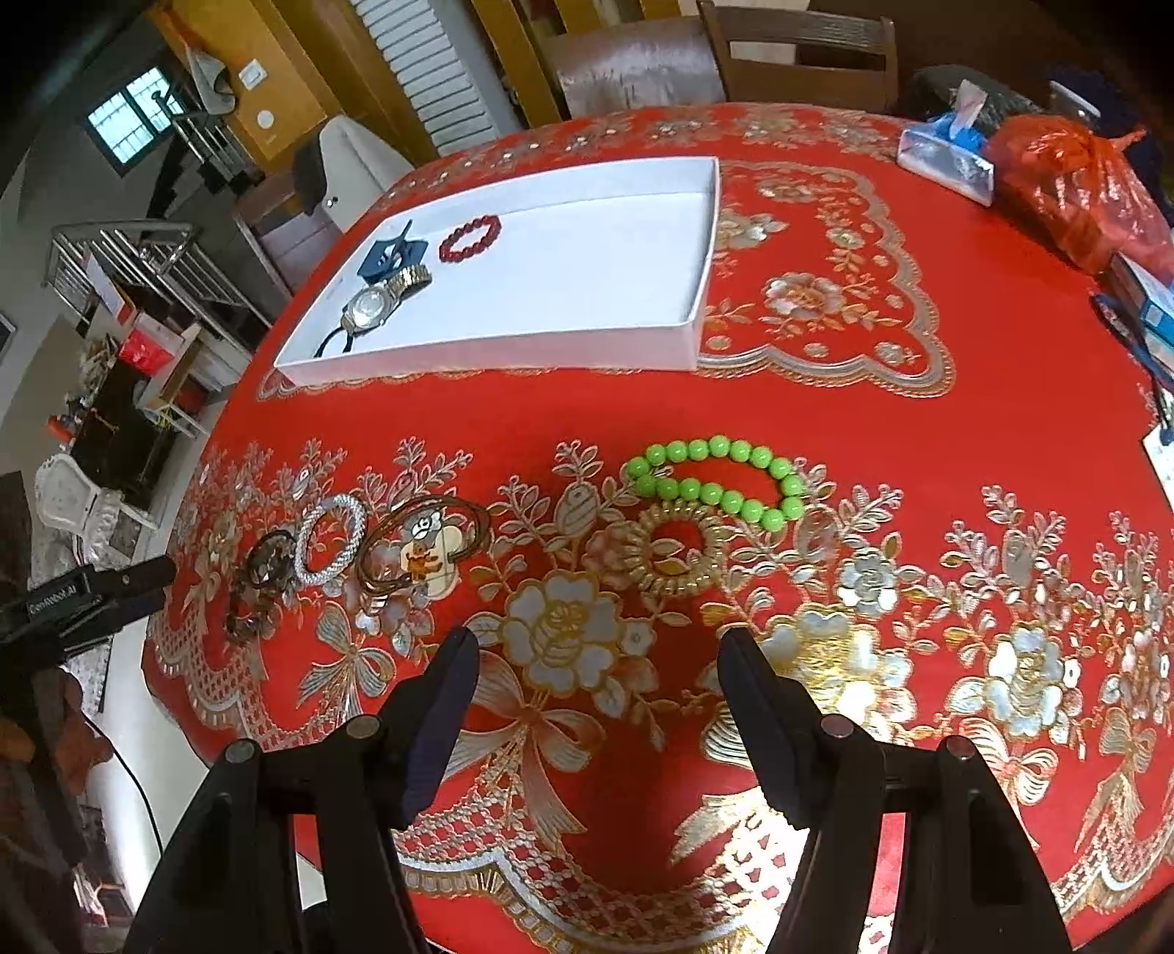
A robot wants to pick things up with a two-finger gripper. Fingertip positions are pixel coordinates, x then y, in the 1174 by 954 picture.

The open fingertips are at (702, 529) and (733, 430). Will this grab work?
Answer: Yes

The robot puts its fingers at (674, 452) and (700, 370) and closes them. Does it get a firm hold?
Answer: No

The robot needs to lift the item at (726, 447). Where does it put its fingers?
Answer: [[698, 533], [735, 425]]

